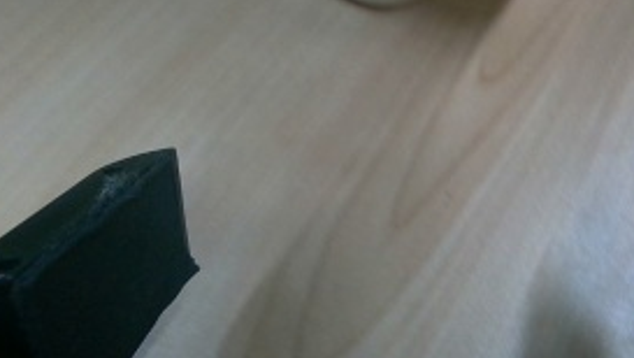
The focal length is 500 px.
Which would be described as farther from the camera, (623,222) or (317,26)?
(317,26)

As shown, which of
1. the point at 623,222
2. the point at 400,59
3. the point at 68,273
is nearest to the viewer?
the point at 68,273

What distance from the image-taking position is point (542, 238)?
115mm

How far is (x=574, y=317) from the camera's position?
0.350 feet

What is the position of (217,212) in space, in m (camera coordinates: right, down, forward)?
(-0.024, 0.008, 0.127)

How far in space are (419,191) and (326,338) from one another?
0.04 metres

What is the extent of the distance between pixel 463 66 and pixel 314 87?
4.3 centimetres

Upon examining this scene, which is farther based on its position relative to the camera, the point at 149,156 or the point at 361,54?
the point at 361,54

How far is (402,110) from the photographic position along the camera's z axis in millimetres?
135

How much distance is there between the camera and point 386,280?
115mm

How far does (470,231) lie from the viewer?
11.8 centimetres

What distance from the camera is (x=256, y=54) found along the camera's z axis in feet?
0.48

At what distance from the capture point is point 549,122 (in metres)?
0.13

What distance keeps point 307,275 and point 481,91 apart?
69 mm

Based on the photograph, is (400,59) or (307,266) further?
(400,59)

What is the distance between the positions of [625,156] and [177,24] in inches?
5.24

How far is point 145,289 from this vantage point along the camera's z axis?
0.08 meters

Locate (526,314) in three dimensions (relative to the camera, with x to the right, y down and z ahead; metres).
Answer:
(0.047, 0.030, 0.108)

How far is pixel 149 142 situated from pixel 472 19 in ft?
0.33

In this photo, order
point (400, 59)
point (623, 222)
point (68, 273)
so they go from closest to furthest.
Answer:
point (68, 273) → point (623, 222) → point (400, 59)

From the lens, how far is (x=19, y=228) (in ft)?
0.23

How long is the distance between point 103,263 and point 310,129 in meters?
0.07

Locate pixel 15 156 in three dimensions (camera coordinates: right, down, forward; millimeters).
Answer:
(-76, -6, 139)
